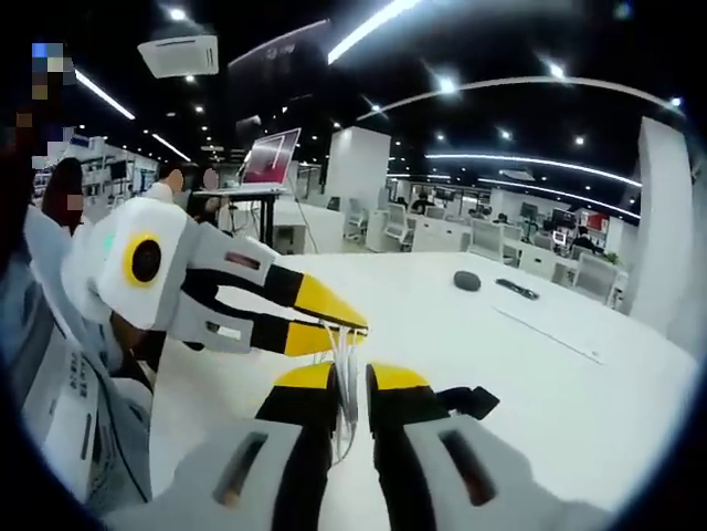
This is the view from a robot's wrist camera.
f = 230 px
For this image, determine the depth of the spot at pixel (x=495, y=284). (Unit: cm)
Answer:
61.4 centimeters
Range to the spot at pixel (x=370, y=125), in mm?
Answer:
4312 millimeters
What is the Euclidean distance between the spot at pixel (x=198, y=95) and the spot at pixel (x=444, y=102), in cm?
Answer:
395.1 centimeters
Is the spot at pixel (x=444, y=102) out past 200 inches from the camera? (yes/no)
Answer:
no
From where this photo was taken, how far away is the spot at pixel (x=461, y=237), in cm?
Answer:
239.7 centimeters
